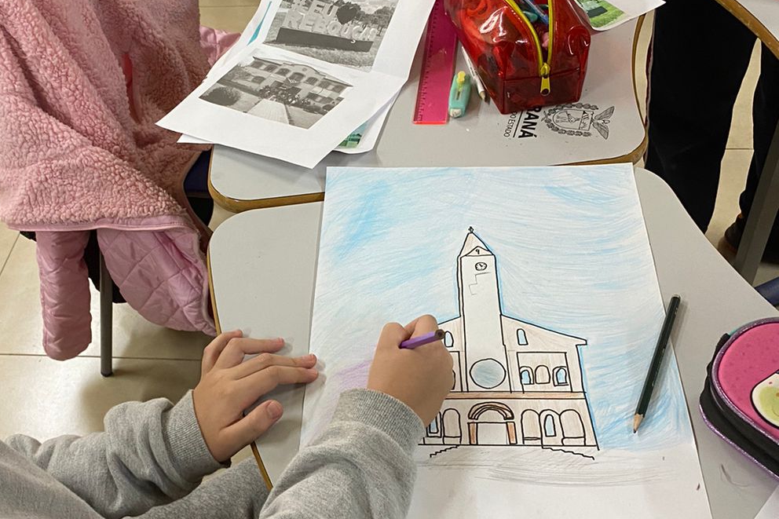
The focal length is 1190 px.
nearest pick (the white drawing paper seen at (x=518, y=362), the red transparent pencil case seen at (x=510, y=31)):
the white drawing paper
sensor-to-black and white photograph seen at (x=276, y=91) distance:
4.4 feet
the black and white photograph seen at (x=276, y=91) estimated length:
0.5 feet
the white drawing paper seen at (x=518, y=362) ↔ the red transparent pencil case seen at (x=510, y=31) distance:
1.3 feet
